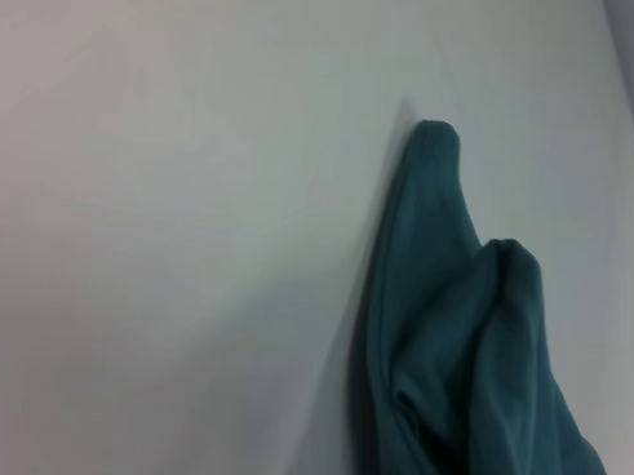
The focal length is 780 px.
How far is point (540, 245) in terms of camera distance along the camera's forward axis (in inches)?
19.00

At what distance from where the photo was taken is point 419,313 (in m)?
0.294

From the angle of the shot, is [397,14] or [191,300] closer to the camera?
[191,300]

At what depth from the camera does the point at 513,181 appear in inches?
17.92

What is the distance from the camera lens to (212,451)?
18.6cm

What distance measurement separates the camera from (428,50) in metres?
0.366

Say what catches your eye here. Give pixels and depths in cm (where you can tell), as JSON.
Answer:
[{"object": "shirt", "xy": [469, 373]}, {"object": "white bench", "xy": [146, 272], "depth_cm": 17.8}]

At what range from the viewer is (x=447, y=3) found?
1.314 ft

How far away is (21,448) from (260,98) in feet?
0.408

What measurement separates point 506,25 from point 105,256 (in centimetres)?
39.3

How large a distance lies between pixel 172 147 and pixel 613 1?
0.816 metres

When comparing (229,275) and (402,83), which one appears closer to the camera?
(229,275)

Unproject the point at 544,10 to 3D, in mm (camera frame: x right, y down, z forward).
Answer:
(172, -172, 604)

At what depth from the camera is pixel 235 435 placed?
0.195 meters

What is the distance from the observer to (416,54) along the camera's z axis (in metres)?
0.352

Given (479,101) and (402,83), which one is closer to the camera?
(402,83)

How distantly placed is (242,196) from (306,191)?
3.5 centimetres

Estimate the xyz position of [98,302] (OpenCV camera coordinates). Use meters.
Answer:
(-0.045, 0.014, 0.164)
